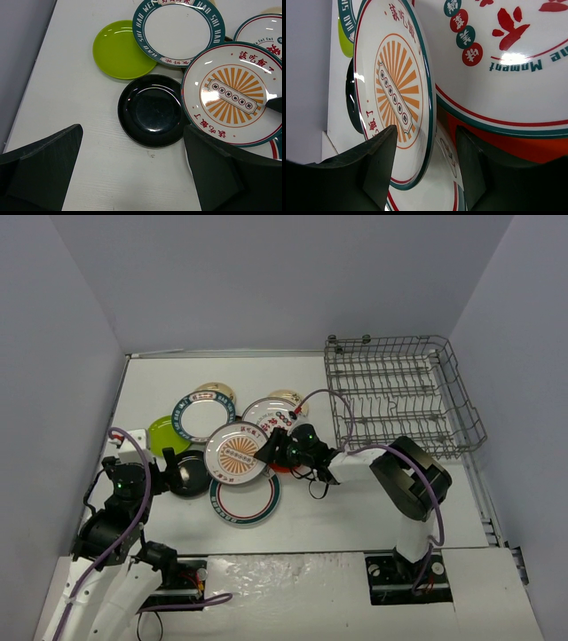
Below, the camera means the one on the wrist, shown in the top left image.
lateral correction for the black plate at x=150, y=110: right
end effector lateral offset to the lime-green plate at x=121, y=48 (centimeters): left: 3.7
left/right shift for the green-rimmed white plate at x=178, y=26 (centimeters): right: 9.2
